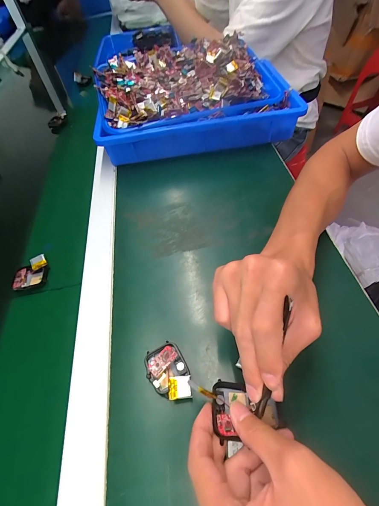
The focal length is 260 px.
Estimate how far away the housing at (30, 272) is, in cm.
36.4
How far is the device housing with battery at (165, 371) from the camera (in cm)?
26.5
